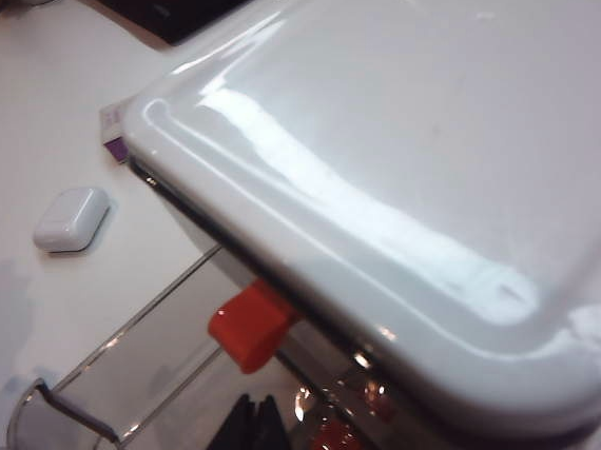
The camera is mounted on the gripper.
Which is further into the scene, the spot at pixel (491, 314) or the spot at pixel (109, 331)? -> The spot at pixel (109, 331).
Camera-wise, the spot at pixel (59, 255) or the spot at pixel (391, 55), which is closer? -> The spot at pixel (391, 55).
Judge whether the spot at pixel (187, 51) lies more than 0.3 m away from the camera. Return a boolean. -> True
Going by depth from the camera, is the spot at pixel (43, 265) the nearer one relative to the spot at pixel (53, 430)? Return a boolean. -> False
